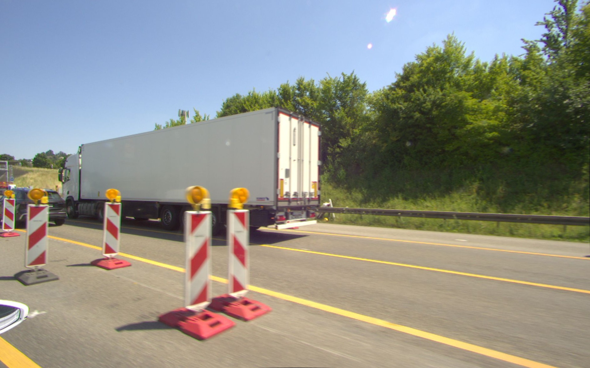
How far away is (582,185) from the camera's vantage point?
14.0 metres

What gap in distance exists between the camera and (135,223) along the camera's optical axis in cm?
1474

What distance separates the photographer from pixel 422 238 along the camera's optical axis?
1034cm

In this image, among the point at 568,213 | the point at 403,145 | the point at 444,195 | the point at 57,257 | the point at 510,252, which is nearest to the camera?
the point at 57,257

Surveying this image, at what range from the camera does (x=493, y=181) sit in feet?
54.6

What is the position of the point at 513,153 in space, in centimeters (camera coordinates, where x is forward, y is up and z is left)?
(1703, 198, -1230)

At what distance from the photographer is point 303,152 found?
30.4 feet

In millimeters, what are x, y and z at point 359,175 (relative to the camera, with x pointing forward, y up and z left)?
(23075, 1046, -4880)

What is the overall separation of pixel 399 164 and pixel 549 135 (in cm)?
820

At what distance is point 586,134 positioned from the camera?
1680cm

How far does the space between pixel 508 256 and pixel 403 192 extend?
463 inches

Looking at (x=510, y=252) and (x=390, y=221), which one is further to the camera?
(x=390, y=221)

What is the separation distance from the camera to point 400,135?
20944mm

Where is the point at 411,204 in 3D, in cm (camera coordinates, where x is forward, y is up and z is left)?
(1718, -83, -660)

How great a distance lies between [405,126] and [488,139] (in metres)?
5.15

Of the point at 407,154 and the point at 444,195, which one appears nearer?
the point at 444,195

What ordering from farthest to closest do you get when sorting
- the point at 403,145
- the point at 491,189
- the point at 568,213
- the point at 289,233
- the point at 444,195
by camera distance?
the point at 403,145, the point at 444,195, the point at 491,189, the point at 568,213, the point at 289,233

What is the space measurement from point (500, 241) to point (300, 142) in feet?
24.1

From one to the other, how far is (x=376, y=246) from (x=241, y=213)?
5944 mm

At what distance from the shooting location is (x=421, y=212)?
44.4 ft

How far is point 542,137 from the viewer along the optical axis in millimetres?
16801

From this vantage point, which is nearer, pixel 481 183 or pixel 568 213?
pixel 568 213

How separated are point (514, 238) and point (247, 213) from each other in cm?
1077
